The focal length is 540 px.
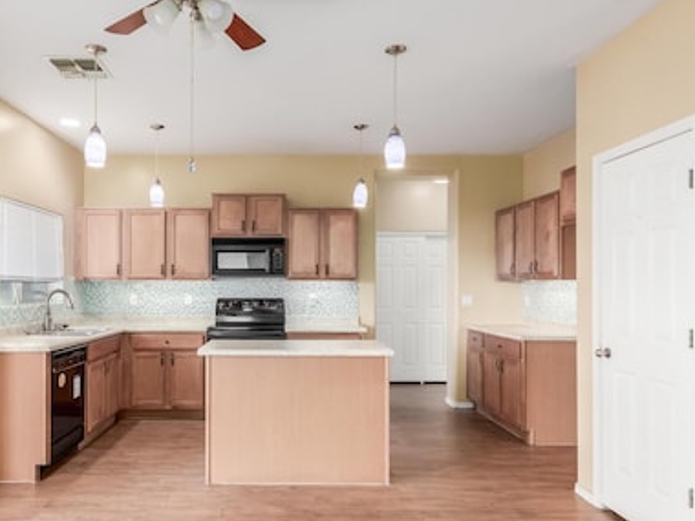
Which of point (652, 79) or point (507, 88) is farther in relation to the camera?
point (507, 88)

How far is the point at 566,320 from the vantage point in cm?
539

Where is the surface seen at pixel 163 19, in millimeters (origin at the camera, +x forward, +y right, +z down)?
(1854, -657, -855)

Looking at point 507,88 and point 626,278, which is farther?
point 507,88

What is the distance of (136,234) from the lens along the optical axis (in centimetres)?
530

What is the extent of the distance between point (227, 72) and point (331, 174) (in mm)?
2450

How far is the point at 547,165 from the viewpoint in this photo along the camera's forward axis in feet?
18.2

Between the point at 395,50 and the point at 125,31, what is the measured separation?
5.39 ft

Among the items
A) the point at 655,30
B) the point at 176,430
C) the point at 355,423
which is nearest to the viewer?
the point at 655,30

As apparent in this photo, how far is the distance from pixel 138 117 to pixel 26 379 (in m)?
2.26

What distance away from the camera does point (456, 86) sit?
392 cm

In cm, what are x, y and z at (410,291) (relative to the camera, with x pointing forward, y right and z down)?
(728, 78, 42)

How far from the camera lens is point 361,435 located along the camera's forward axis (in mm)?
3535

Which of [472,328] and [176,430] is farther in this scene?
[472,328]

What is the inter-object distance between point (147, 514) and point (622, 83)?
140 inches

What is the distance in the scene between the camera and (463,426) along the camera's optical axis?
5.13 metres

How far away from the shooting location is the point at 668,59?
9.33ft

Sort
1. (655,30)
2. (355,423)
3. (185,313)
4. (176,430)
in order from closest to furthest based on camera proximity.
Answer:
(655,30)
(355,423)
(176,430)
(185,313)

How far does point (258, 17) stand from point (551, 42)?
167 cm

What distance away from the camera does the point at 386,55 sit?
10.9ft

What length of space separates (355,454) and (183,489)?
1.13 metres

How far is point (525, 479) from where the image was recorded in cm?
380

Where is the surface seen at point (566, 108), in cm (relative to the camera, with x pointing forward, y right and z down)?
(452, 167, -118)
